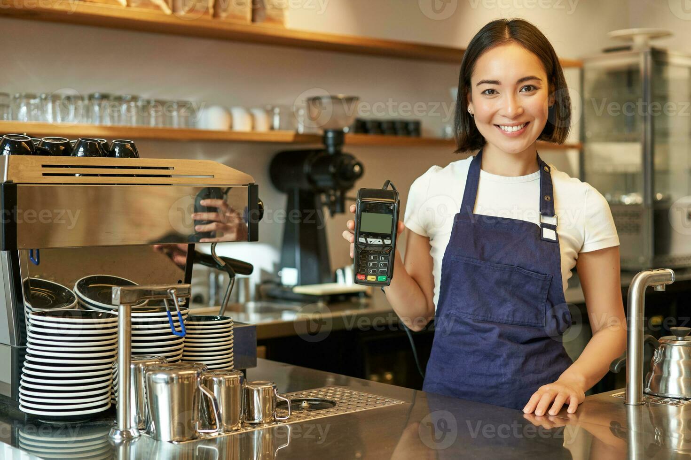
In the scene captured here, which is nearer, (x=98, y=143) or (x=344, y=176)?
(x=98, y=143)

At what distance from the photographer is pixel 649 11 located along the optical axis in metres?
4.88

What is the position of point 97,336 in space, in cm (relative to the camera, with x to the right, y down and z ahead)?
(-42, 18, 135)

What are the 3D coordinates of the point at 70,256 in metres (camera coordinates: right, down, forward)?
(-0.52, 0.05, 1.49)

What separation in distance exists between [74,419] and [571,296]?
107 inches

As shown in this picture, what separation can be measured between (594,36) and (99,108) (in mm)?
3207

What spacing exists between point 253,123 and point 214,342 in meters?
1.72

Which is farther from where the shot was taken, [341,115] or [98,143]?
[341,115]

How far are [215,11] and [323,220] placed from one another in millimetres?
950

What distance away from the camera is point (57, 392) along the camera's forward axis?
53.2 inches

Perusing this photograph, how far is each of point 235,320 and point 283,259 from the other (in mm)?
609

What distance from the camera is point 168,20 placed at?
9.16 ft

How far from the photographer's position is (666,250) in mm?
4418

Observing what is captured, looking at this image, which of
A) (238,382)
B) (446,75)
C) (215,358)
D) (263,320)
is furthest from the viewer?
(446,75)

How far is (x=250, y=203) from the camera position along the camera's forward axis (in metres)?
1.59

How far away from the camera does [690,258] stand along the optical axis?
4523 millimetres

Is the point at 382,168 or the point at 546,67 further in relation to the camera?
the point at 382,168

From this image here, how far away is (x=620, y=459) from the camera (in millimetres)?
1123

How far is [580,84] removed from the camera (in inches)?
178

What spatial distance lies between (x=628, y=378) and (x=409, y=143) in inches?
86.8

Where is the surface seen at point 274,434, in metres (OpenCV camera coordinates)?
(-0.12, 0.33, 1.27)

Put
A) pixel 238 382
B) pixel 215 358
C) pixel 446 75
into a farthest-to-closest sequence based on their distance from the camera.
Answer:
pixel 446 75, pixel 215 358, pixel 238 382

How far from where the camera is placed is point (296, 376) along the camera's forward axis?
178 cm
